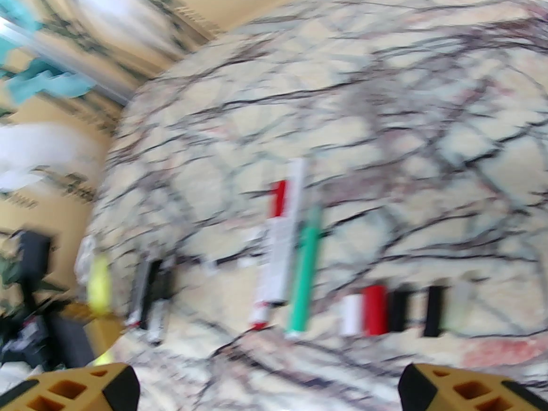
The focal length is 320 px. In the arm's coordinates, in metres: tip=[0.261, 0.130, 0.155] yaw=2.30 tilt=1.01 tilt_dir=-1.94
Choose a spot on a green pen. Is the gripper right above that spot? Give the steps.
Green pen: at (311, 235)
Going straight down, the gripper lands at: (401, 335)
Offset right in the picture ≈ -0.071 m
Offset up in the picture ≈ 0.092 m
Picture right, in the arm's axes = (cos(yaw), sin(yaw)) = (cos(2.30), sin(2.30)) = (-0.666, 0.746)
Picture up, in the arm's axes = (-sin(yaw), cos(yaw)) = (-0.746, -0.666)
Move = offset right × picture right + offset up × picture up = -0.071 × (-0.666, 0.746) + 0.092 × (-0.746, -0.666) = (-0.021, -0.114) m
Target = tip + move = (0.261, 0.130) + (-0.021, -0.114) = (0.240, 0.016) m
Length of the move = √((-0.021)² + (-0.114)²) = 0.116 m
Lined up (within 0.02 m)? 0.116 ≥ 0.02, so no
